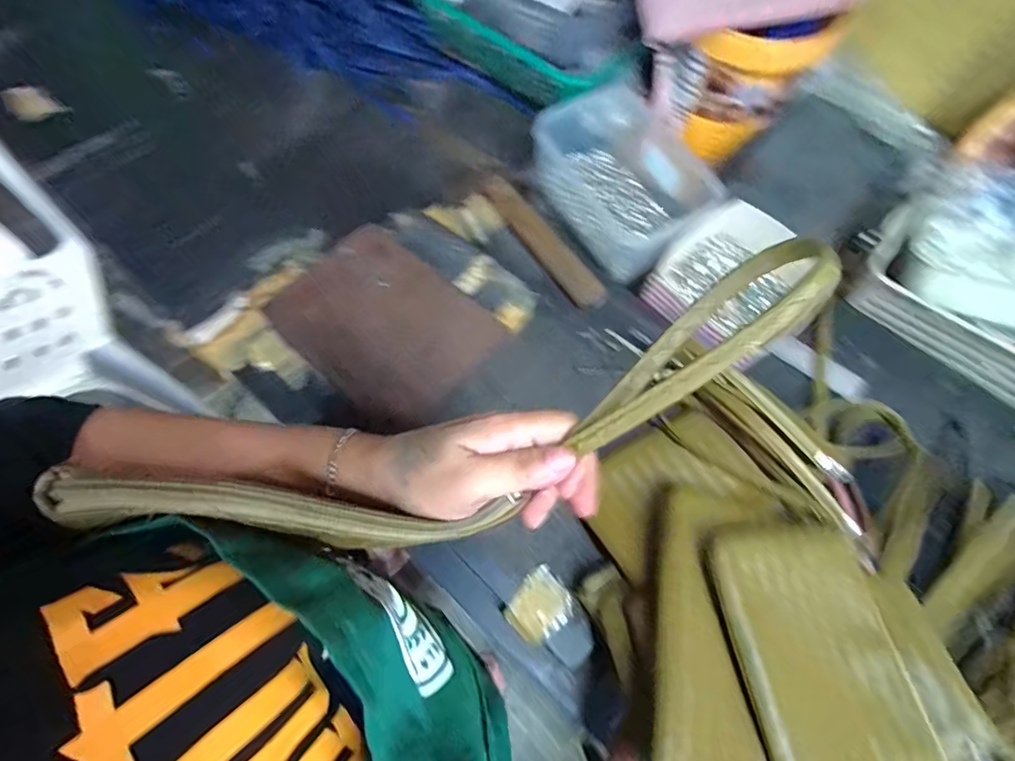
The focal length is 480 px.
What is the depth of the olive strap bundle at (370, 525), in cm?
21.1
